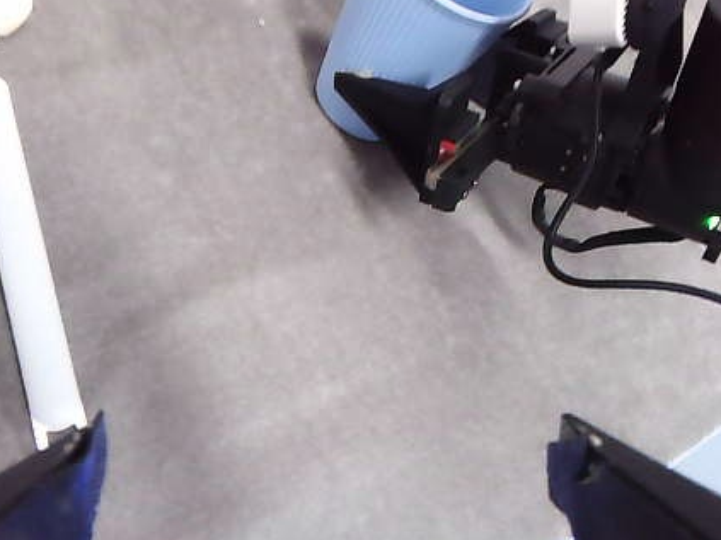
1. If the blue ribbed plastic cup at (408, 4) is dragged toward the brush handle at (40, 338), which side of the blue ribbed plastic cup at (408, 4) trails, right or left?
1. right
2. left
1
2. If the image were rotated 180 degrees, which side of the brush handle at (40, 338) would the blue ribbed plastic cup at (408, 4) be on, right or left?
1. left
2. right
1
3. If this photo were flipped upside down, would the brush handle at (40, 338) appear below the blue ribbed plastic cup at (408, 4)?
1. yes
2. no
2
